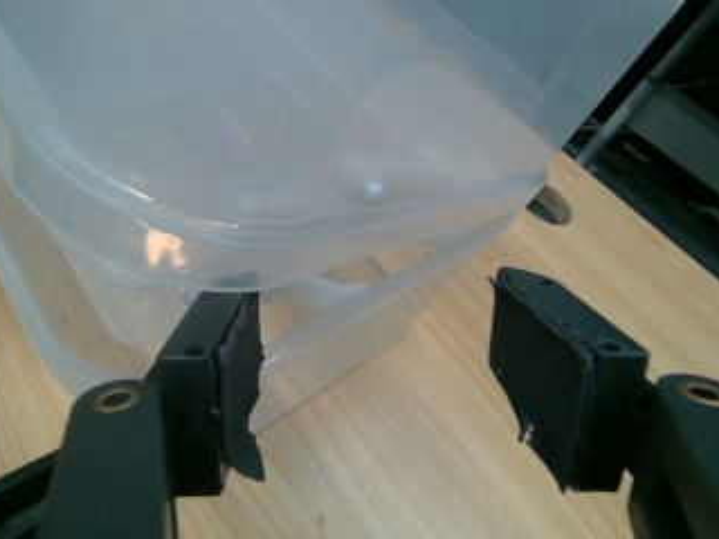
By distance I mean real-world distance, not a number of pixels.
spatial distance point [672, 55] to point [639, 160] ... 0.617m.
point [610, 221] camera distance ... 0.411m.
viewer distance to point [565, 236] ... 0.378m.
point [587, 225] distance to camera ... 0.396m.
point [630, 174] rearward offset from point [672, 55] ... 0.513m.
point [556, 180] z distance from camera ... 0.424m.
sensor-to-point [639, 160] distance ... 1.899m.
